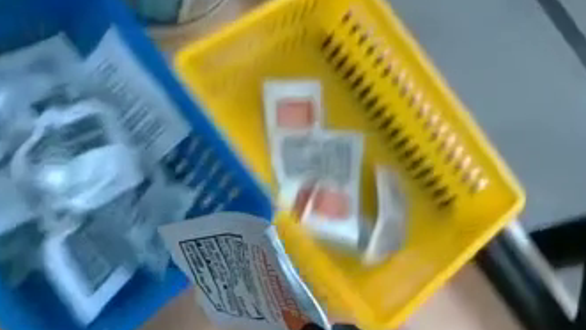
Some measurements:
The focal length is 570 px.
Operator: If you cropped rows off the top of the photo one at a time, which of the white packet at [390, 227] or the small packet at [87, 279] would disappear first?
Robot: the white packet
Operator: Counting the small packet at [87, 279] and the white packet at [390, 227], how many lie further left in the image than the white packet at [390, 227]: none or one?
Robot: one
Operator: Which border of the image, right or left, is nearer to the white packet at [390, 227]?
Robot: right
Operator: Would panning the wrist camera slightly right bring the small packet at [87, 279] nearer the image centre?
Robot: no
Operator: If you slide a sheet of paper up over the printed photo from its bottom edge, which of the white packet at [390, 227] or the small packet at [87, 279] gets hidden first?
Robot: the small packet
